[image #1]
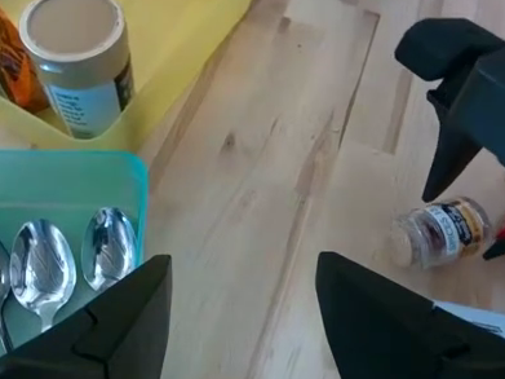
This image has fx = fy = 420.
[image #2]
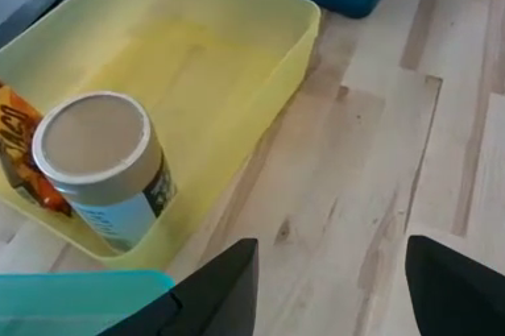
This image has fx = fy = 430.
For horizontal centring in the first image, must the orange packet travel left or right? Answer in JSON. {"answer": "right"}
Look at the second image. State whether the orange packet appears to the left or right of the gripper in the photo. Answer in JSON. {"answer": "left"}
